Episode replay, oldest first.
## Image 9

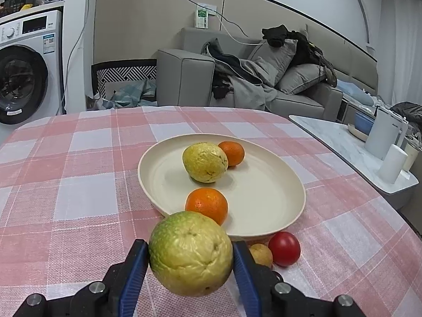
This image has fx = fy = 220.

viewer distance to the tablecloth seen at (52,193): 0.23 m.
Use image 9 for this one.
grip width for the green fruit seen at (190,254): 0.04 m.
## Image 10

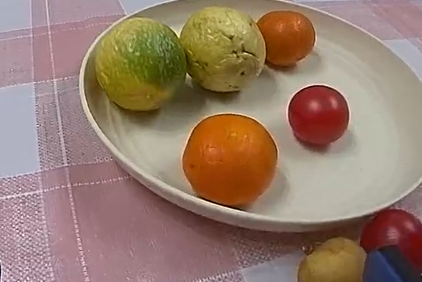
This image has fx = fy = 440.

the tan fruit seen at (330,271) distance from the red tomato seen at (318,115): 0.08 m.
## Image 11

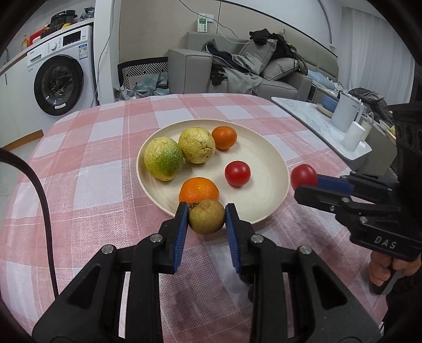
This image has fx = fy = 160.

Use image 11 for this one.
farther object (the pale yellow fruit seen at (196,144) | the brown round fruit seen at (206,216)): The pale yellow fruit.
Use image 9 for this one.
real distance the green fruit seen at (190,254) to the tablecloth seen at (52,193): 0.21 m.
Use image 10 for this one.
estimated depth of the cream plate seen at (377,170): 0.21 m.
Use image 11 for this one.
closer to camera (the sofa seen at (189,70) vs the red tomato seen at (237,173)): The red tomato.
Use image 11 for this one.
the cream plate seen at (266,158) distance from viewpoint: 0.24 m.
